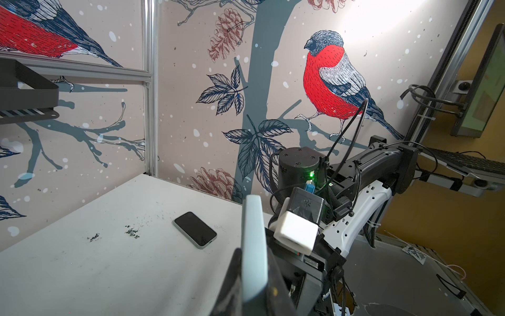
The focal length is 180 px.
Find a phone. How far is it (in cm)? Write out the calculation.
Location: (193, 228)
Opposite edges: (187, 237), (202, 221)
Apparent size = sqrt((202 - 187)^2 + (237 - 221)^2) = 22 px
True size ≈ 6.9 cm
Depth = focal length * true size / apparent size = 180 * 6.9 / 22 = 56.5 cm
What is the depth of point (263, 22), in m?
0.59
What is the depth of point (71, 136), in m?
0.54
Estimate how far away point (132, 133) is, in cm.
74.9
